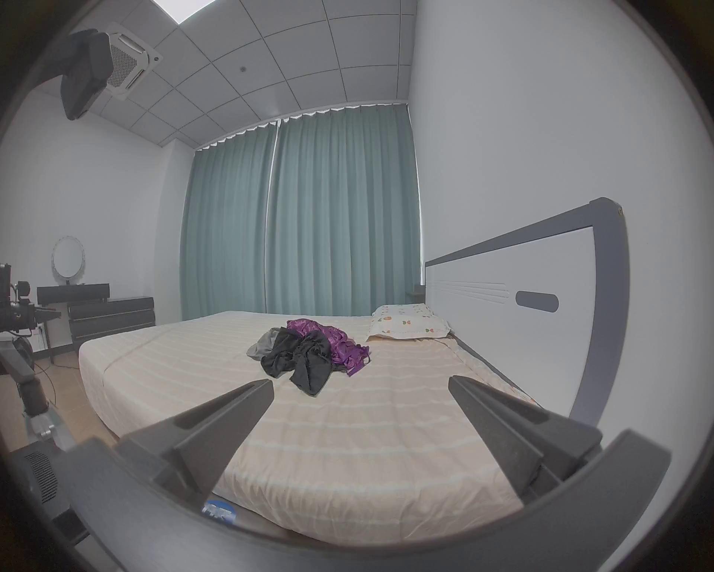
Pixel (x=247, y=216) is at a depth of 2.074m.
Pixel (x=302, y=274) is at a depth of 2.015m.
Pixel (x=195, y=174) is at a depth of 2.189m.
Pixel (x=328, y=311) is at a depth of 1.998m.
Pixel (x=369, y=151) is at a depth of 1.879m.
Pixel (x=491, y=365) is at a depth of 0.546m.
